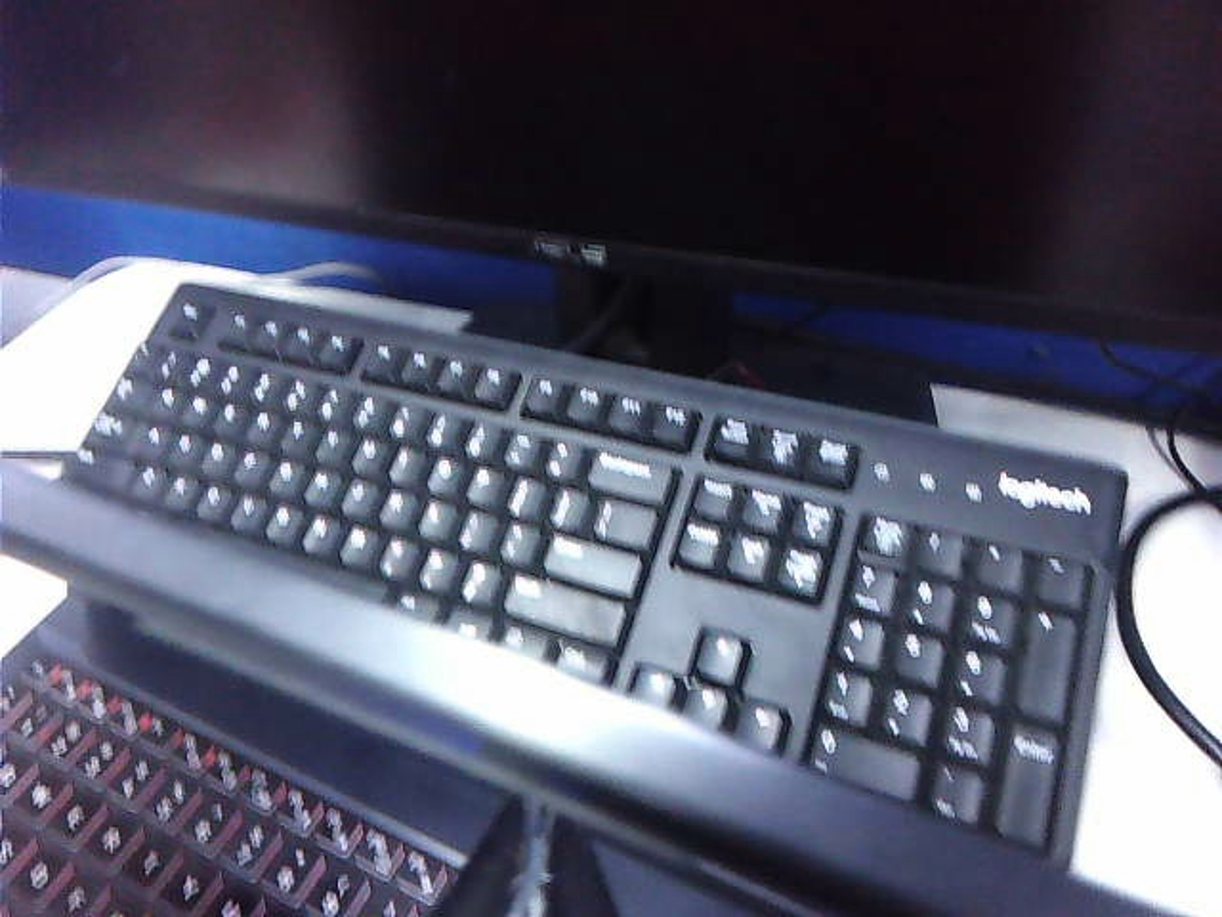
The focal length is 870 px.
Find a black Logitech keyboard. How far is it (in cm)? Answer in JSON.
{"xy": [611, 518], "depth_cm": 32.9}
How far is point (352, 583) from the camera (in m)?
0.34
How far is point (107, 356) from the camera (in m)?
0.51
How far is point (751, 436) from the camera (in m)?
0.33
